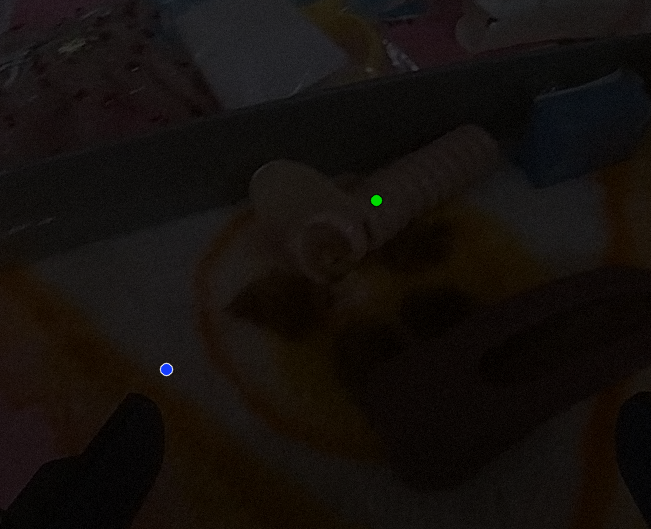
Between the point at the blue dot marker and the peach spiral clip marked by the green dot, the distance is 7.1 centimetres.
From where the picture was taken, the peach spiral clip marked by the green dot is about 15.8 centimetres away.
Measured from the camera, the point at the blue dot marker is 14.5 centimetres away.
